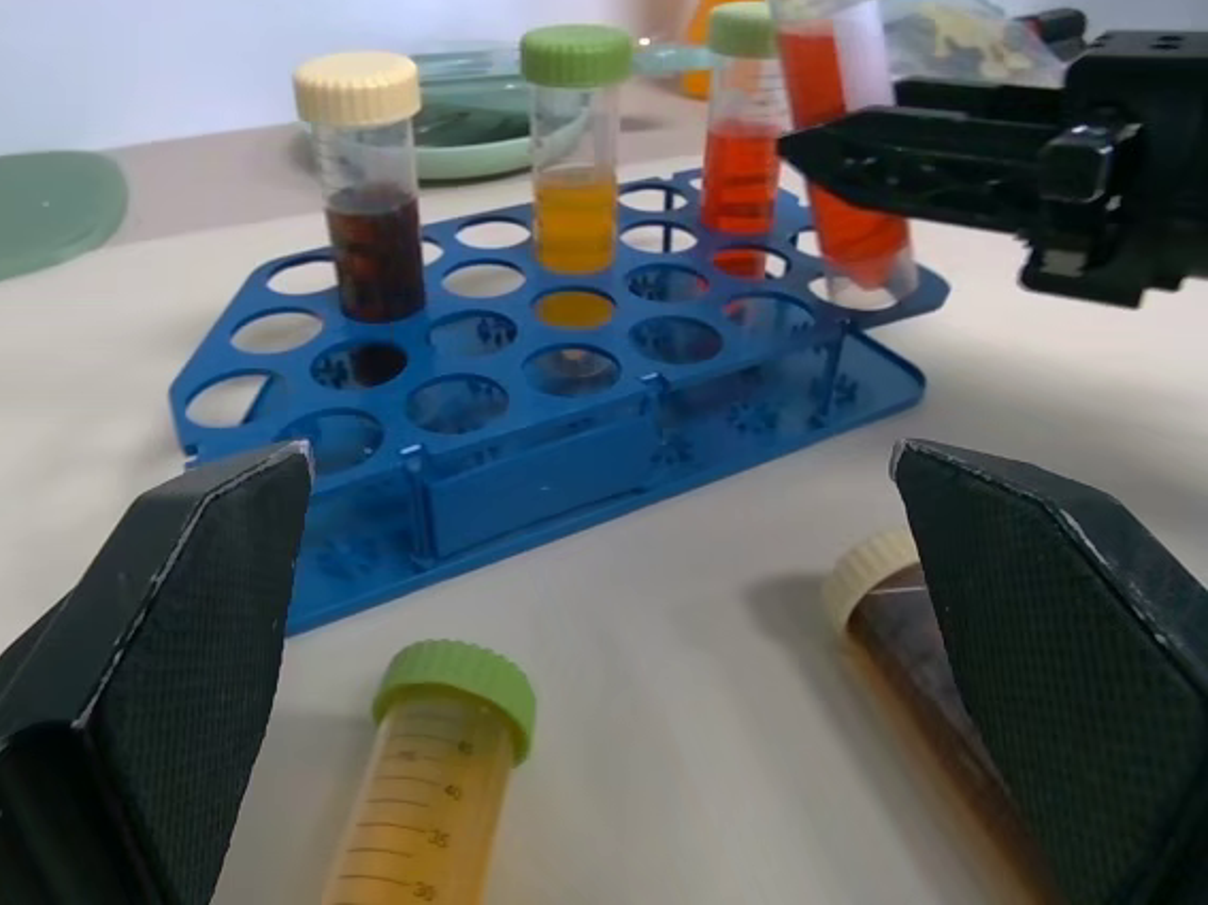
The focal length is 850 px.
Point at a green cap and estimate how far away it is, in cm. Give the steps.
Pixel: (429, 665)
Edges: (387, 671), (534, 714)
Size in pixels = √((534 - 387)² + (714 - 671)²) = 153 px
Actual size ≈ 3.1 cm
Distance = focal length · actual size / size in pixels = 850 · 3.1 / 153 = 17.2 cm
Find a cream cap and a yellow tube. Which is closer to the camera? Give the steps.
Cream cap: at (344, 90), depth ≈ 21.7 cm
Yellow tube: at (452, 703), depth ≈ 16.6 cm
Comparison: 16.6 < 21.7
Answer: yellow tube
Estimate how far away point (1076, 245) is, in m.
0.196
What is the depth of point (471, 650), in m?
0.171
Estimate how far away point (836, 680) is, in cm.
19.7
